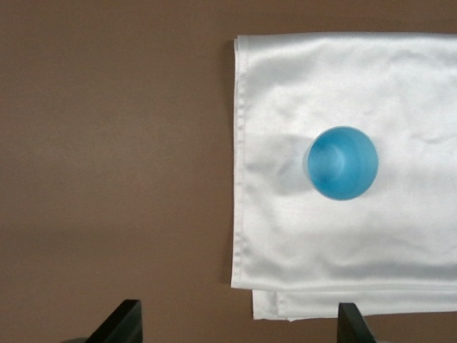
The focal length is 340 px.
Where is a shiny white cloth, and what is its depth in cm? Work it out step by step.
Location: (437, 238)
Endpoints: (383, 34), (383, 313)
Span in the image = 313 - 34 = 279 px
True span ≈ 35.6 cm
Depth = focal length × true span / span in the image = 340 × 35.6 / 279 = 43.4 cm
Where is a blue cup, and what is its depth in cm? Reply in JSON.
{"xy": [341, 156], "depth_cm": 42.4}
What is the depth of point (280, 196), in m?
0.425
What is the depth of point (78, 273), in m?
0.423
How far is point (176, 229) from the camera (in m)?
0.426
